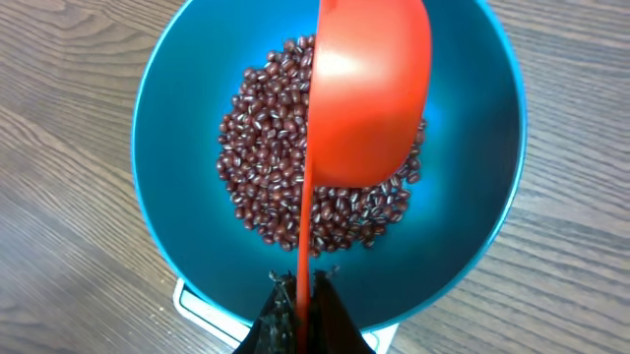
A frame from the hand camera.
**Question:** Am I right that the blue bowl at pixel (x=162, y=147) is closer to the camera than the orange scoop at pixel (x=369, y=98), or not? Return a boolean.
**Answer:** False

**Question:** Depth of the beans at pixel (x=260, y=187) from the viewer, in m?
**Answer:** 0.187 metres

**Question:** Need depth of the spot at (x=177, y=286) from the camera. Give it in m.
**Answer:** 0.237 metres

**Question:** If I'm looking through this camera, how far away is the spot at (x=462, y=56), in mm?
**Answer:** 134 millimetres

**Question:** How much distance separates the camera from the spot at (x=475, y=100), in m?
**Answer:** 0.135 metres

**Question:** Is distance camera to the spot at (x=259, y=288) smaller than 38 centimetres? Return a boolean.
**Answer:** True

